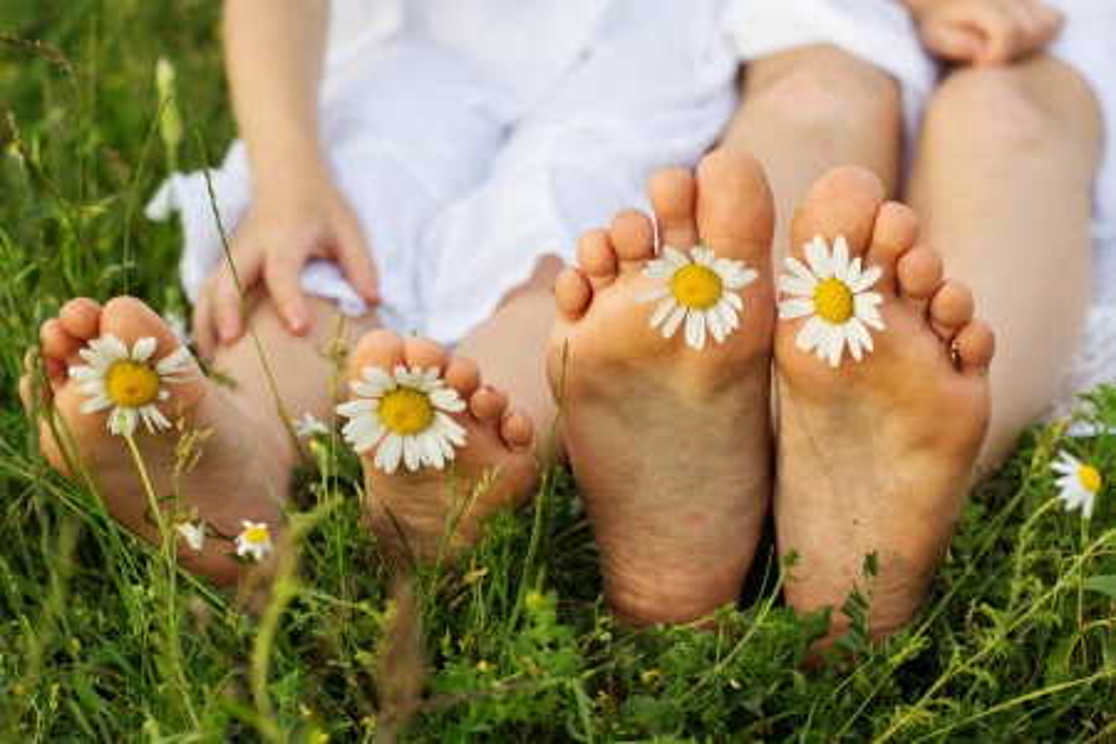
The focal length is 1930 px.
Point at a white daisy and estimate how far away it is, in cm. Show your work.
Pixel: (832, 301)
Edges: (814, 239), (854, 358)
Span in the image = √((854 - 814)² + (358 - 239)²) = 126 px
Actual span ≈ 4.8 cm
Distance from the camera = focal length × actual span / span in the image = 1930 × 4.8 / 126 = 73.5 cm
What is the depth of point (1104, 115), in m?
1.03
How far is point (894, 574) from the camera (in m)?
0.78
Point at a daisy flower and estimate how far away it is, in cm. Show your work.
Pixel: (403, 417)
Edges: (341, 405), (465, 432)
Span in the image = √((465 - 341)² + (432 - 405)²) = 127 px
Actual span ≈ 4.9 cm
Distance from the camera = focal length × actual span / span in the image = 1930 × 4.9 / 127 = 74.5 cm
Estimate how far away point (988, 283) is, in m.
0.88
